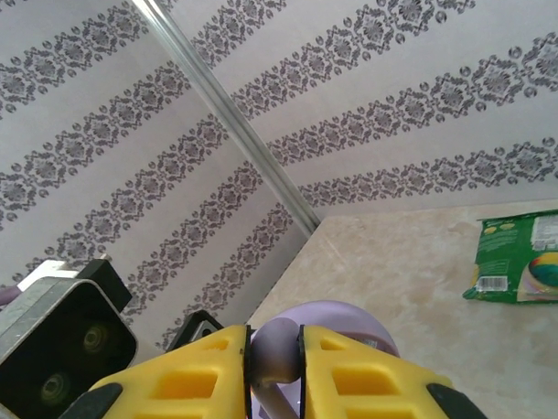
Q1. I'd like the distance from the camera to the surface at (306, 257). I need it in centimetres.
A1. 81.9 cm

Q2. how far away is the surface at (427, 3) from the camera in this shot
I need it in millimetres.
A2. 453 mm

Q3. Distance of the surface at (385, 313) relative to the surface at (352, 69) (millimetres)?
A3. 389 mm

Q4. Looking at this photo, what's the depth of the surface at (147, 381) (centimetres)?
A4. 6.4 cm

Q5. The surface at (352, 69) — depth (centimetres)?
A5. 58.1 cm

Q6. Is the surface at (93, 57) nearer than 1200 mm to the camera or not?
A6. yes

